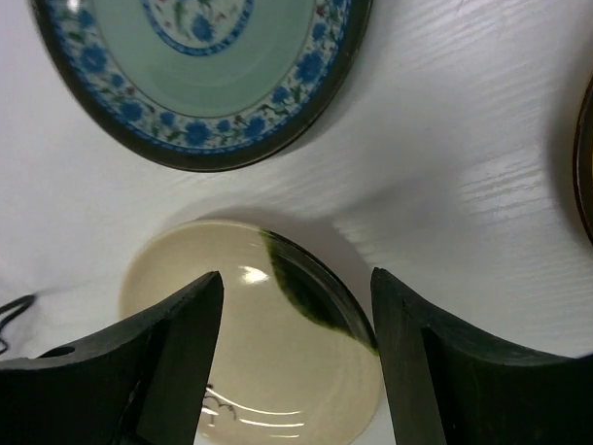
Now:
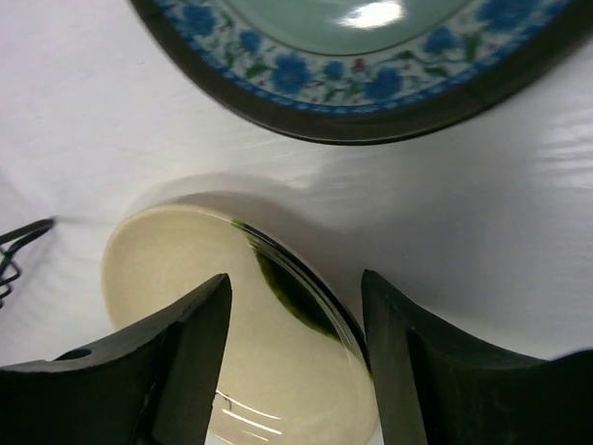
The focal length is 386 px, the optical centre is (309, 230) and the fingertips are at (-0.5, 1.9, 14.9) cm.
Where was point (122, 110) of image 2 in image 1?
[86, 186]
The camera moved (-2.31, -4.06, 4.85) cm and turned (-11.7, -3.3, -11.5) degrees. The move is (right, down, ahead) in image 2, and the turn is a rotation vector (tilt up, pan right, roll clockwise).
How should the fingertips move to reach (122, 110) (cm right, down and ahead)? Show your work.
Same point in image 1: (86, 186)
Lens distortion: small
Corrected for the turn = (86, 186) rotated by (11.7, 3.3, 11.5) degrees = (124, 63)
Shift in y = 63 - 110 = -47 px
Pixels from centre = 63 - 230 = -167 px
Depth = (focal length · move down - pixels from centre · move ahead) / shift = (386 · (-4.06) - (-167) · 4.85) / (-47) = (-1567.16 - (-809.95)) / (-47) = -757.21 / (-47) = 16.1 cm
Right of the camera = (x - centre x) · depth / focal length = (122 - 309) · 16.1 / 386 = -7.8 cm
Down from the camera = (y - centre y) · depth / focal length = (110 - 230) · 16.1 / 386 = -5.0 cm
Offset = (right, down, depth) - fingertips = (-7.8, -5.0, 16.1) - (-0.5, 1.9, 14.9) = (-7.3, -6.9, 1.2) cm
Between the fingers? no
